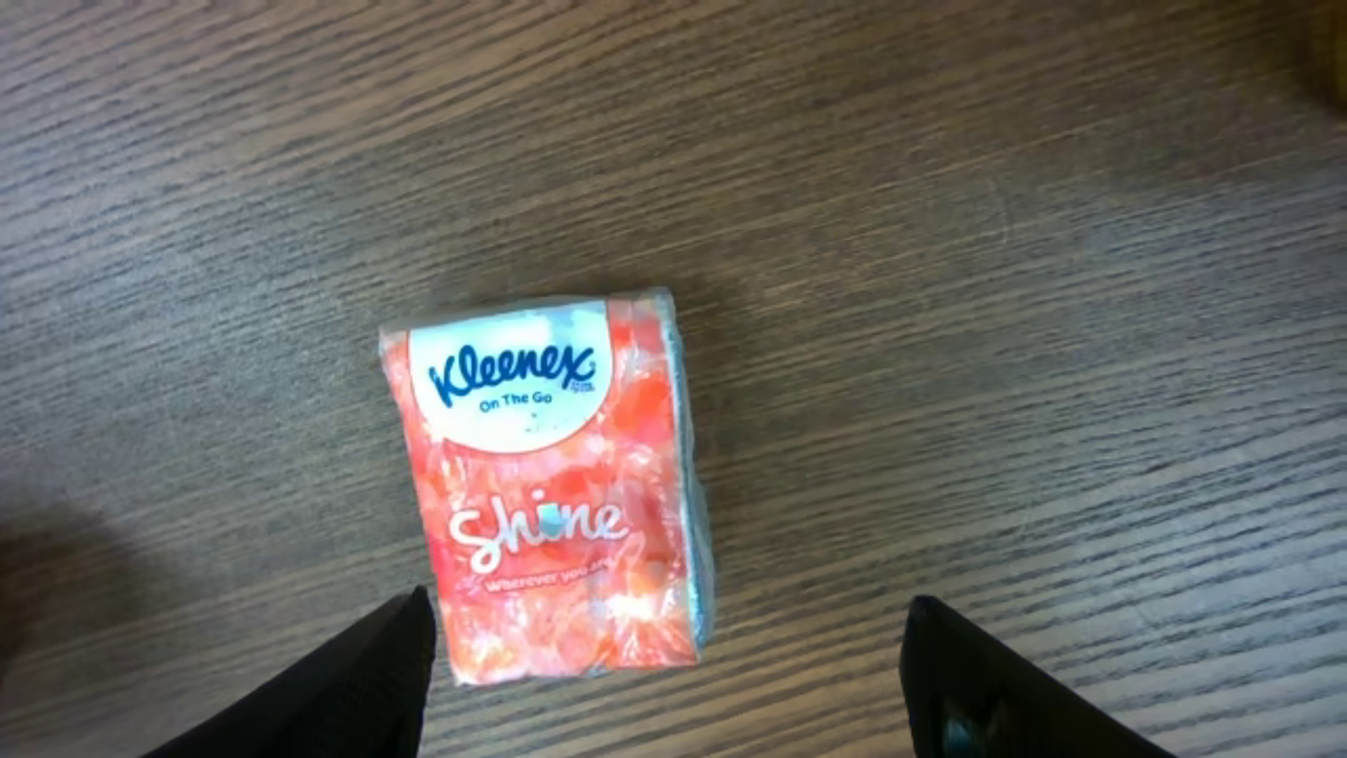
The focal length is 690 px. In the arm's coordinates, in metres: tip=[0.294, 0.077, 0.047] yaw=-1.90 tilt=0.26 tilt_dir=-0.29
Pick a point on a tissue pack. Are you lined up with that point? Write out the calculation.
Tissue pack: at (552, 495)
Where the gripper would land: (668, 531)
Offset right in the picture ≈ -0.022 m
Offset up in the picture ≈ 0.007 m
Picture right, in the arm's axes = (cos(yaw), sin(yaw)) = (cos(-1.90), sin(-1.90)) = (-0.323, -0.946)
Picture up, in the arm's axes = (-sin(yaw), cos(yaw)) = (0.946, -0.323)
Move = offset right × picture right + offset up × picture up = -0.022 × (-0.323, -0.946) + 0.007 × (0.946, -0.323) = (0.014, 0.019) m
Goal = tip + move = (0.294, 0.077) + (0.014, 0.019) = (0.308, 0.096) m
Distance to move = √(0.014² + 0.019²) = 0.024 m
Lined up (within 0.02 m)? 0.024 ≥ 0.02, so no
